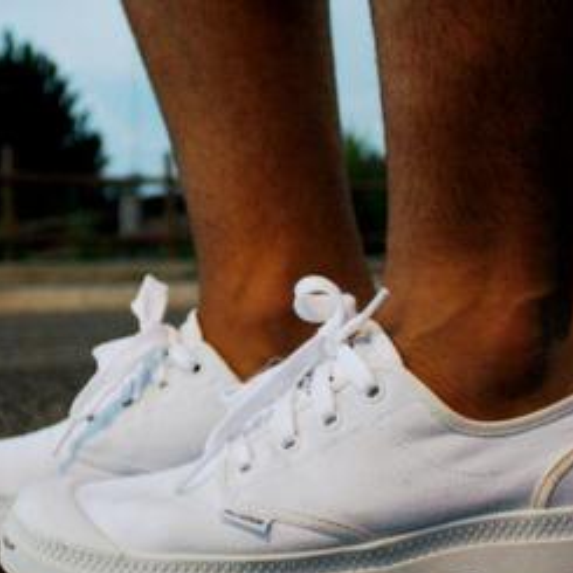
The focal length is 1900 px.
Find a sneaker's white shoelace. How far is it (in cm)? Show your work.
Location: (295, 377)
Edge pixels: (185, 489), (382, 288)
Apparent size = √((382 - 185)² + (489 - 288)²) = 281 px
Actual size ≈ 12.3 cm
Depth = focal length · actual size / apparent size = 1900 · 12.3 / 281 = 83.2 cm
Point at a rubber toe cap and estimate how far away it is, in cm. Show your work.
Location: (59, 518)
Edge pixels: (19, 494), (118, 550)
Apparent size = √((118 - 19)² + (550 - 494)²) = 114 px
Actual size ≈ 5.0 cm
Depth = focal length · actual size / apparent size = 1900 · 5.0 / 114 = 83.3 cm
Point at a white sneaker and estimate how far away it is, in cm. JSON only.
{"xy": [361, 504], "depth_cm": 80.5}
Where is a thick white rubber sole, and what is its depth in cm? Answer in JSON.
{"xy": [366, 567], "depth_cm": 80.5}
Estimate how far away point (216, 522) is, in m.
0.814
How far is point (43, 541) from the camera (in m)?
0.831
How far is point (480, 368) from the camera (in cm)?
80.9
